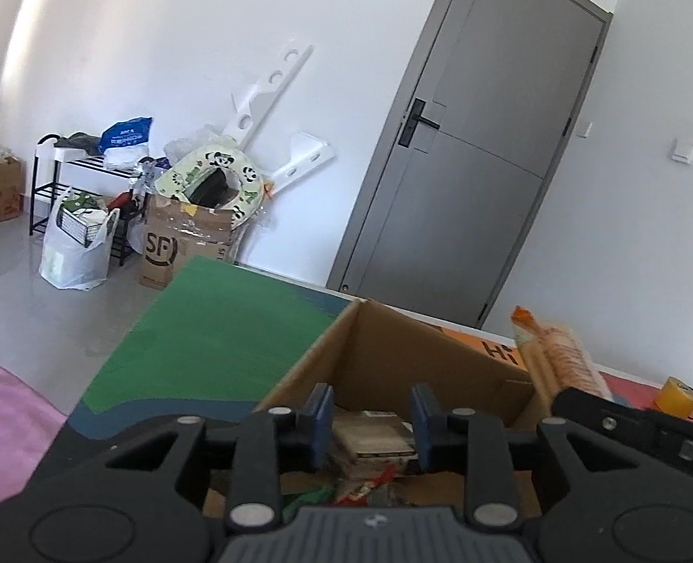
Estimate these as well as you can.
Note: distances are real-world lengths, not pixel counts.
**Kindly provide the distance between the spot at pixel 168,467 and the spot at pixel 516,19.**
84.0 inches

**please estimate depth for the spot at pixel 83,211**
56.3 inches

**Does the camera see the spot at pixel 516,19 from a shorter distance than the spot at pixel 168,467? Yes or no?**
no

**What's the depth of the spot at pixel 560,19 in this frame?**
60.9 inches

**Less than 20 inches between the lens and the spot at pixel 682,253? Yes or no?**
no

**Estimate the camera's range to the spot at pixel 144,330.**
13.4 inches

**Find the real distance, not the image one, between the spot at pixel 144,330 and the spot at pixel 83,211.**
57.0 inches

